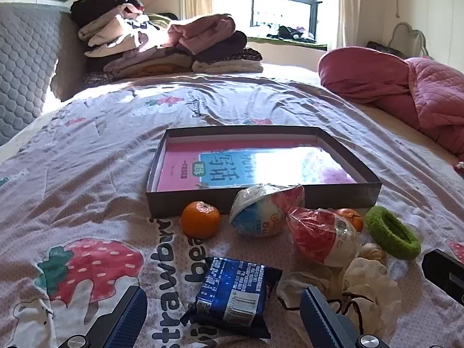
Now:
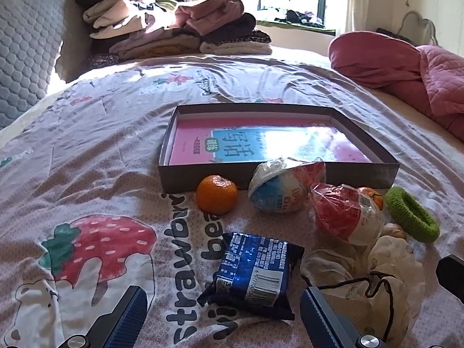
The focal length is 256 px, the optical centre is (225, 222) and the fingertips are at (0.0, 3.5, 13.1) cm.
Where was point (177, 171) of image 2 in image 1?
[163, 198]
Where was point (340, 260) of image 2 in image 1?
[314, 282]
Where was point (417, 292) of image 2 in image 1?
[392, 310]
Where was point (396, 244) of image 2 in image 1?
[370, 265]
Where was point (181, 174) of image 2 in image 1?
[167, 200]
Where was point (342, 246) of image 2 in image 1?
[318, 268]
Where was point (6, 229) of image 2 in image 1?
[4, 249]
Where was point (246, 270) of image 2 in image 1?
[224, 292]
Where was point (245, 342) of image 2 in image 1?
out of view
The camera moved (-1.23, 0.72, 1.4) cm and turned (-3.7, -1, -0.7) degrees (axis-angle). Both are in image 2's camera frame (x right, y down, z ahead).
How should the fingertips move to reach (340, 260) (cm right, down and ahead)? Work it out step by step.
Same point in image 1: (314, 282)
Lens distortion: too large to triangulate
Depth by eye ≈ 18.9 cm
Right of the camera ≈ 9.1 cm
Down from the camera ≈ 3.1 cm
Offset = (right, down, depth) − fingertips = (9.1, 3.1, 18.9) − (0.0, 3.5, 13.1) = (9.1, -0.4, 5.8) cm
Between the fingers? no
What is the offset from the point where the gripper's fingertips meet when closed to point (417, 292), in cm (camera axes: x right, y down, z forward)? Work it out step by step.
Same point in image 1: (392, 310)
Lens distortion: too large to triangulate
Depth by eye ≈ 14.2 cm
Right of the camera ≈ 13.9 cm
Down from the camera ≈ 5.1 cm
Offset = (right, down, depth) − fingertips = (13.9, 5.1, 14.2) − (0.0, 3.5, 13.1) = (13.9, 1.6, 1.1) cm
Between the fingers? no
